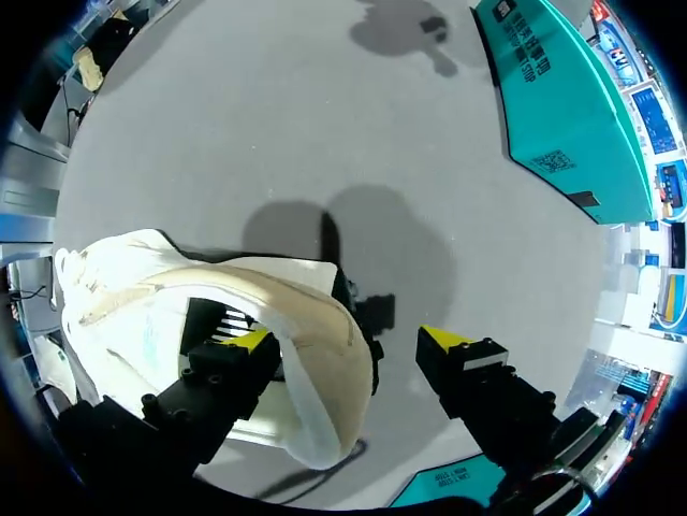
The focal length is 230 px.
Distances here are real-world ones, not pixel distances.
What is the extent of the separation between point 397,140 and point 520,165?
0.15 meters

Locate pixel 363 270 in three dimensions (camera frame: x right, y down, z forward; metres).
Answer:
(0.013, 0.016, 0.167)

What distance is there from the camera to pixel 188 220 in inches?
5.93

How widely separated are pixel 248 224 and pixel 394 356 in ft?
0.51

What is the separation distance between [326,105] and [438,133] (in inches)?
3.97

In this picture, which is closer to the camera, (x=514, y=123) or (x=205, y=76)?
(x=205, y=76)

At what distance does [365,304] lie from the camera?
167 millimetres

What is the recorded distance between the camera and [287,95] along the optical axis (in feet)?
0.52

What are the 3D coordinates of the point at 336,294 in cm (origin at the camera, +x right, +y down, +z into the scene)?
(-0.7, 3.2, 15.8)

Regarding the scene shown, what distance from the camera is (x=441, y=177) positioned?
17.4cm

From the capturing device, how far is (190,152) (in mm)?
149

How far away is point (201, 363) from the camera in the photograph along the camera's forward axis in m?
0.06

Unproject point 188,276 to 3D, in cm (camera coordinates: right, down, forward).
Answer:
(-6.5, 1.2, 7.7)

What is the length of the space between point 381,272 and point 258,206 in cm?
10.4

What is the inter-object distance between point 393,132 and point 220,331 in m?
0.20

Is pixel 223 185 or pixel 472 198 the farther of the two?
pixel 472 198

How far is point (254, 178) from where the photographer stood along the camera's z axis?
15.7 centimetres

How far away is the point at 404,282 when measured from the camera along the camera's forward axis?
0.17m

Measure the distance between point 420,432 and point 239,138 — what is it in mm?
331

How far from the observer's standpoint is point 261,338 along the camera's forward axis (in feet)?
0.32
